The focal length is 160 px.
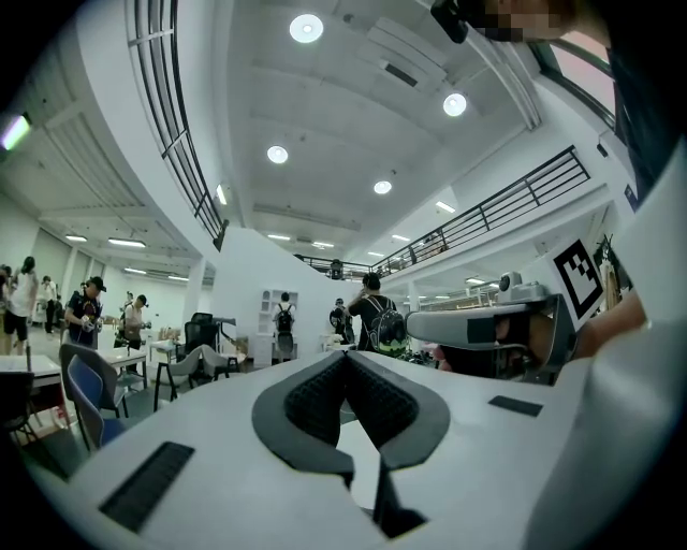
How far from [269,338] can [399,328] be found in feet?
10.873

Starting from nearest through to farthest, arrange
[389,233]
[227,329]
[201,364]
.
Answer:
1. [201,364]
2. [227,329]
3. [389,233]

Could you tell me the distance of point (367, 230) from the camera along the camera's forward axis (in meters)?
8.944

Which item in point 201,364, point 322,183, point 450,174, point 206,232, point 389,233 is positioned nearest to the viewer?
point 201,364

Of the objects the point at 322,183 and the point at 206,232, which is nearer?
the point at 206,232

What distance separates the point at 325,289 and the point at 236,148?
5.122 m

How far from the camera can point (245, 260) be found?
170.13 inches

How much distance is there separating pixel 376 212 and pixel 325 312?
5.276m

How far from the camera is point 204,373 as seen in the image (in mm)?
1924

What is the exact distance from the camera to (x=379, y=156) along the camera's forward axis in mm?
4800

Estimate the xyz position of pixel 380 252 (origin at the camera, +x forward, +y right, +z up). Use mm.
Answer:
(10895, 2571, 1269)

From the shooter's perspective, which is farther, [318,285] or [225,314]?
[318,285]

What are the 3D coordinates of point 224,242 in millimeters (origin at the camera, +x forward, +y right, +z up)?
(4251, -3548, 884)

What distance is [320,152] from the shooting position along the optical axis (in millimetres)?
4662

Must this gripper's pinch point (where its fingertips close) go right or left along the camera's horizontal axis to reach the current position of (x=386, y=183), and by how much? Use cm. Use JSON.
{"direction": "right", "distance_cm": 138.9}

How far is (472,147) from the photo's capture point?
11.507 ft

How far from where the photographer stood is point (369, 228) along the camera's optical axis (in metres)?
8.707

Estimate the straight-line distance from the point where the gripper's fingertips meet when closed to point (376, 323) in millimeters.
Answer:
1669

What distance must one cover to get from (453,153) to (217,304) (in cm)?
851.5

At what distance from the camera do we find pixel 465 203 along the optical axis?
13.670 ft

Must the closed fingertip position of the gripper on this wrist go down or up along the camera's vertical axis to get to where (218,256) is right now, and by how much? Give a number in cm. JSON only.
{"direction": "up", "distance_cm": 49.0}

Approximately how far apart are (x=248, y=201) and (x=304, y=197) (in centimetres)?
243.8

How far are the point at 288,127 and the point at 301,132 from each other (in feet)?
1.374

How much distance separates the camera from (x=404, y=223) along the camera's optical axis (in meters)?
7.927

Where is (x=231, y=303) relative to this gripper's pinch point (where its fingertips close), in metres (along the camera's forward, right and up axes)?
(3.751, -3.013, -0.810)

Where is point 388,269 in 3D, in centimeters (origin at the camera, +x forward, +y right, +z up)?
(727.2, 206.3, 11.3)

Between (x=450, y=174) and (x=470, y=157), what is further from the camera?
(x=450, y=174)
